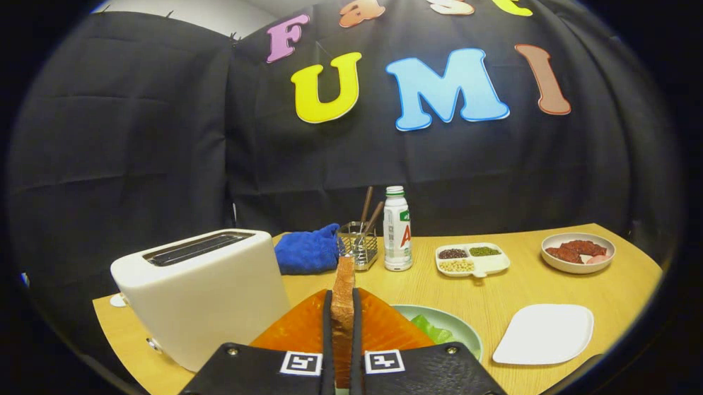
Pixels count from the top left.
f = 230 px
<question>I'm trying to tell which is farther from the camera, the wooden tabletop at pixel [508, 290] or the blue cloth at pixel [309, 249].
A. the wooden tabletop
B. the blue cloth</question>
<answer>B.</answer>
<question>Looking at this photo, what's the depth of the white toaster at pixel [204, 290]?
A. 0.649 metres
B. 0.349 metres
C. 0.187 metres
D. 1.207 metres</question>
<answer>C.</answer>
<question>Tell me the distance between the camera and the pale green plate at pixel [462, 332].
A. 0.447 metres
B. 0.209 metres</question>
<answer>B.</answer>
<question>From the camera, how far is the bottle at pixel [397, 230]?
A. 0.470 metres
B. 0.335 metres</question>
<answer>A.</answer>
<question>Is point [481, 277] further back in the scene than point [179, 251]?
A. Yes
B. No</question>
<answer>A.</answer>
